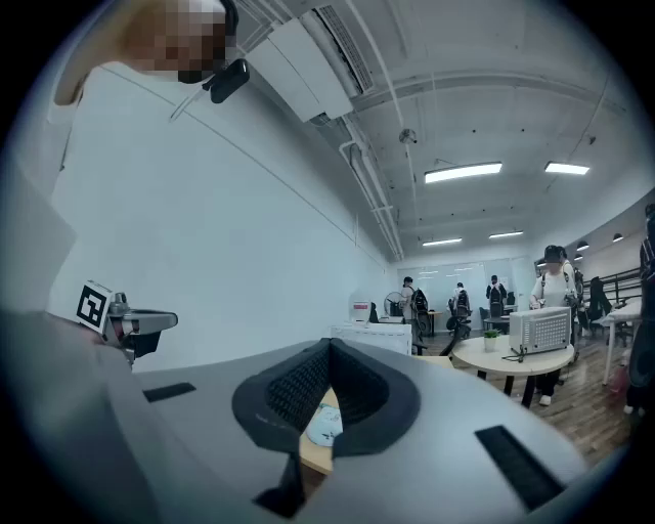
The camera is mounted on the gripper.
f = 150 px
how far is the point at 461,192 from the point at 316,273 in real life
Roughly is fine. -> ~4.4 meters
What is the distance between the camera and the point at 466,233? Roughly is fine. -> 4.5 meters, roughly.
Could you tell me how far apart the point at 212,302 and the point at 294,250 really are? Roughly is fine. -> About 0.8 meters apart.
